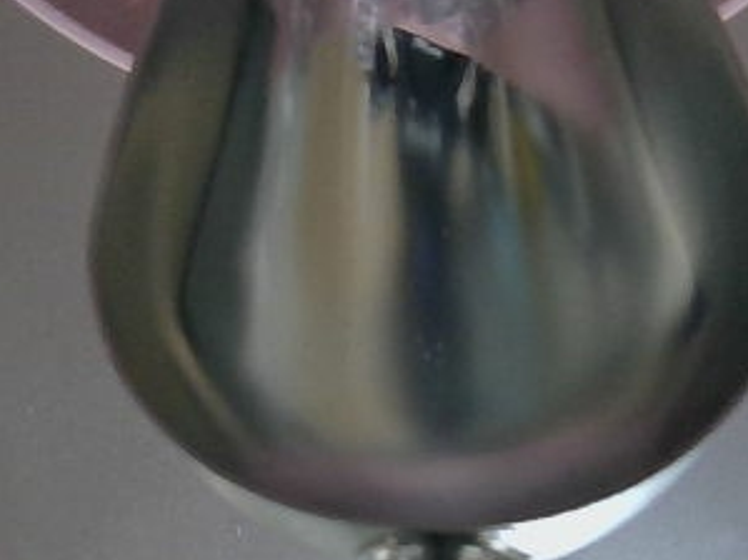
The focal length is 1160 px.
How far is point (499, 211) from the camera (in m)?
0.124
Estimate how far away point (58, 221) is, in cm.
34.0
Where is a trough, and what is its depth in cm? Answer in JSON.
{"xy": [446, 248], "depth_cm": 12.2}
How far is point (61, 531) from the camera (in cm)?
42.5
